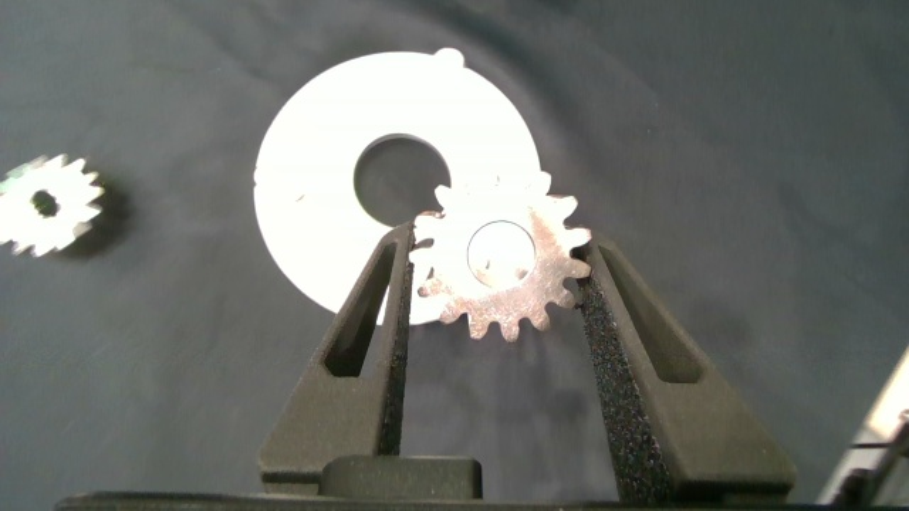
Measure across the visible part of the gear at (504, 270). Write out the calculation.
True size ~ 3.6 cm
Edge pixels: (492, 187), (514, 339)
Size in the image = sqrt((514 - 492)**2 + (339 - 187)**2) = 154 px
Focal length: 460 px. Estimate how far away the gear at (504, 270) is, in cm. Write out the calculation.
Depth = focal length * true size / size in the image = 460 * 3.6 / 154 = 10.8 cm
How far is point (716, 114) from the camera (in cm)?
25.3
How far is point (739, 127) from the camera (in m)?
0.253
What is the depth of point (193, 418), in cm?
20.9
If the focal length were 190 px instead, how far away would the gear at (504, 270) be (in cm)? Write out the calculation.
Depth = focal length * true size / size in the image = 190 * 3.6 / 154 = 4.4 cm
